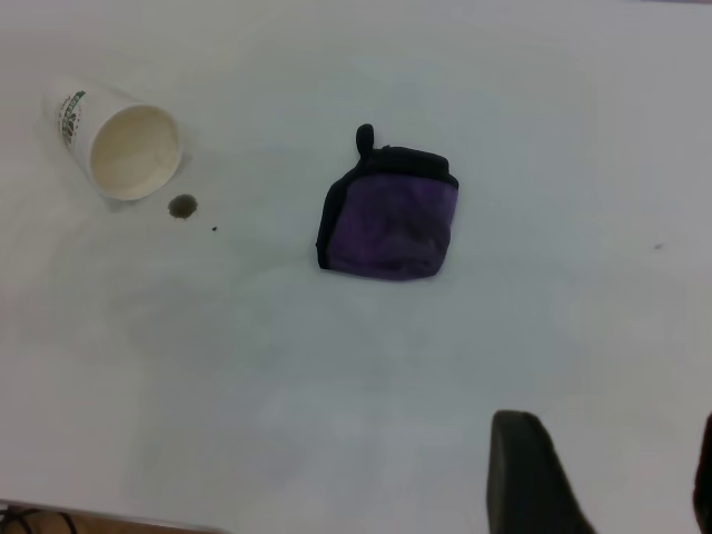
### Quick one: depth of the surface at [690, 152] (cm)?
Its depth is about 58.6 centimeters.

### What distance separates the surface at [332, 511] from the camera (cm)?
Close to 45.1 centimeters.

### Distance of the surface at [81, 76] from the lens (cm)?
It's about 69.1 centimeters away.

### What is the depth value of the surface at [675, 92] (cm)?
Its depth is about 62.3 centimeters.

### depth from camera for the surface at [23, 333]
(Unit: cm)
53.8 centimeters, roughly.

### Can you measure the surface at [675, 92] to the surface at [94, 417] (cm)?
My estimate is 56.8 centimeters.

